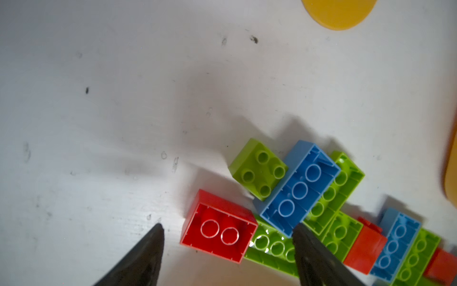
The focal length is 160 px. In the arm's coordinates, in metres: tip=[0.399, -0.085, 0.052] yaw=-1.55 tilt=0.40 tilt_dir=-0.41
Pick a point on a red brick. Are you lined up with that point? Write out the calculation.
Red brick: pixel (219, 227)
Going straight down, the gripper lands at: (220, 208)
Offset right in the image ≈ 0.000 m
Offset up in the image ≈ -0.013 m
Image right, in the arm's axes = (cos(yaw), sin(yaw)) = (cos(-1.55), sin(-1.55)) = (0.021, -1.000)
Image up, in the arm's axes = (-sin(yaw), cos(yaw)) = (1.000, 0.021)
Move = offset right × image right + offset up × image up = 0.000 × (0.021, -1.000) + (-0.013) × (1.000, 0.021) = (-0.013, 0.000) m
Goal = tip + move = (0.399, -0.085) + (-0.013, 0.000) = (0.386, -0.085) m
Length of the move = √((-0.013)² + 0.000²) = 0.013 m
Lined up (within 0.02 m)? 0.013 < 0.02, so yes
